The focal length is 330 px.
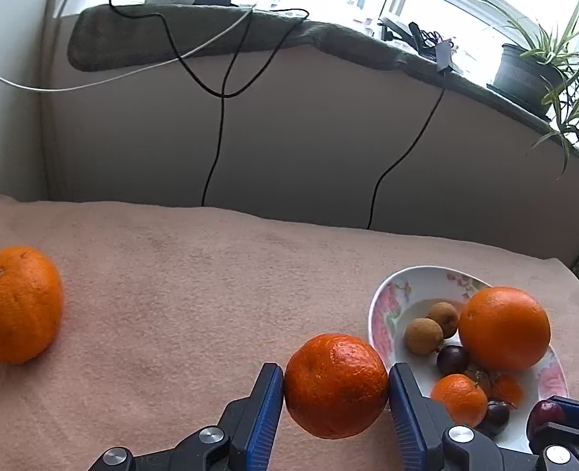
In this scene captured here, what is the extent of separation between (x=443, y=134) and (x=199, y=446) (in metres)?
0.48

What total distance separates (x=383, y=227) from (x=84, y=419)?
0.47 metres

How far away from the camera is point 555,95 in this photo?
0.35m

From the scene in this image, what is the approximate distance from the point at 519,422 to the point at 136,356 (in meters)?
0.26

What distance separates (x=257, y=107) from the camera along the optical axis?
38.6 cm

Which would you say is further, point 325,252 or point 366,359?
point 325,252

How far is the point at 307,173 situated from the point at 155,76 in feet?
0.79

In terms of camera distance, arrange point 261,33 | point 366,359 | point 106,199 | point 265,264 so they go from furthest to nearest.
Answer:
point 106,199 > point 261,33 > point 265,264 > point 366,359

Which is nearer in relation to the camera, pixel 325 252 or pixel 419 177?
pixel 325 252

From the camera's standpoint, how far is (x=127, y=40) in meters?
0.32

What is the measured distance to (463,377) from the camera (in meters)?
0.16

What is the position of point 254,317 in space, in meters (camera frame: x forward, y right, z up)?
(0.219, -0.024, -0.054)

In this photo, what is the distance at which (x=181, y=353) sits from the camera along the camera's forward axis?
184mm

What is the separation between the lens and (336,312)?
9.30 inches

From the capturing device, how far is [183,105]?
0.37m

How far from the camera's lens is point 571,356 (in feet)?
0.79

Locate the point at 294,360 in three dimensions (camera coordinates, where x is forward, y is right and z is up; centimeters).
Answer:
(11.4, 0.1, -4.5)

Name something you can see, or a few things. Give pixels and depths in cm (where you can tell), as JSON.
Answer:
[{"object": "dark pot", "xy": [531, 71], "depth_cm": 42.4}, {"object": "peach fleece blanket", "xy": [180, 273], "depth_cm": 23.6}, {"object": "grey-green cloth", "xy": [137, 36], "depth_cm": 31.5}, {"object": "white cable", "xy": [42, 90]}]
